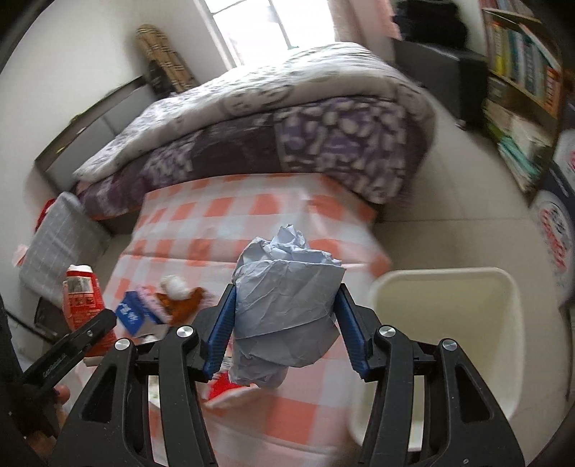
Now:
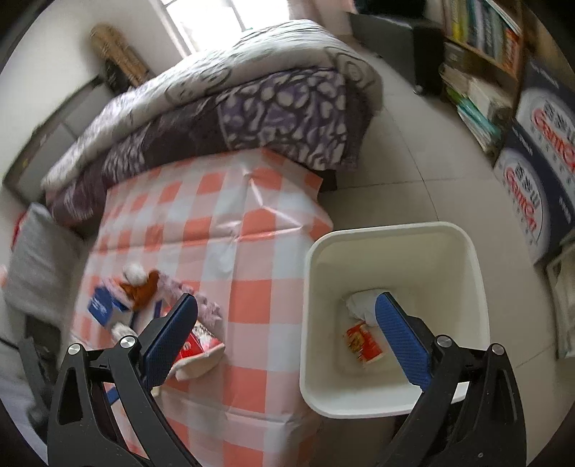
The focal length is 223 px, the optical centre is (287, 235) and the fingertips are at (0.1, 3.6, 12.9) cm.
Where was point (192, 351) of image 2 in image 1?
[231, 385]
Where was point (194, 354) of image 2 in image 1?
[234, 388]
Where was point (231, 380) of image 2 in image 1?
[276, 411]
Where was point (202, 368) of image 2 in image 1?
[243, 398]
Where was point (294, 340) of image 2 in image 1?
[349, 377]
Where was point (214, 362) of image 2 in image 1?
[257, 394]
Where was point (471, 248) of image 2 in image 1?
[516, 295]
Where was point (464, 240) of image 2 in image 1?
[511, 286]
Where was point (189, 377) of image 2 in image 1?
[227, 404]
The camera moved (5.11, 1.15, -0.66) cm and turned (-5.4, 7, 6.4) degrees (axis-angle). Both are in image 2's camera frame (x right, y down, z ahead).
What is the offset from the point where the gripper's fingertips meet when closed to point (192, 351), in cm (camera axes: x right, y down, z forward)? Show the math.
Match in image 1: (231, 385)
Lens distortion: too large to triangulate
Estimated depth ≈ 20.8 cm
Right of the camera ≈ -10.7 cm
Down from the camera ≈ 13.0 cm
Offset = (right, down, depth) − fingertips = (-10.7, 13.0, 20.8) − (0.1, 3.6, 12.9) = (-10.8, 9.4, 7.9) cm
Between the fingers? no
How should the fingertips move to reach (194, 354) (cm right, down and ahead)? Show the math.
Match in image 1: (234, 388)
Lens distortion: too large to triangulate
Estimated depth ≈ 20.6 cm
Right of the camera ≈ -10.3 cm
Down from the camera ≈ 13.2 cm
Offset = (right, down, depth) − fingertips = (-10.3, 13.2, 20.6) − (0.1, 3.6, 12.9) = (-10.4, 9.6, 7.7) cm
Between the fingers? no
